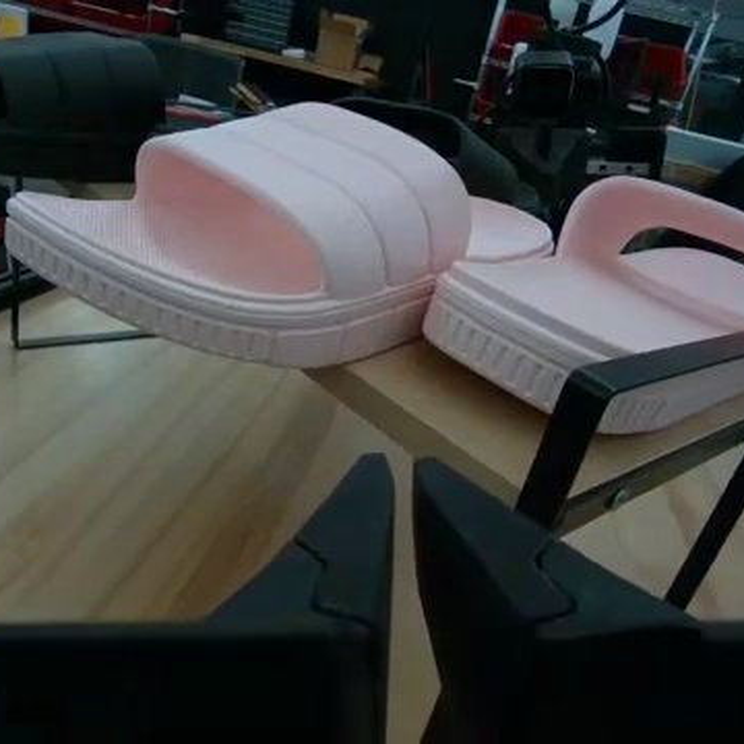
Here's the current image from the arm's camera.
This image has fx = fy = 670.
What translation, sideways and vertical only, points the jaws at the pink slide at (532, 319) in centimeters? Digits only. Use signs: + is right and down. (4.1, -0.9)
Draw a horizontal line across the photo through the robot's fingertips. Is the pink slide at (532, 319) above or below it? Above.
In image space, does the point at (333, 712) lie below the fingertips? Yep.
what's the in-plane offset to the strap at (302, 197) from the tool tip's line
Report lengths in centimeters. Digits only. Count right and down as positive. (-2.2, -3.9)
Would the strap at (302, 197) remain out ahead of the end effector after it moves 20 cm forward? Nope.
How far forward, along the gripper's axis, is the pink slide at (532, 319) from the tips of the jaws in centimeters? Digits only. 7.9
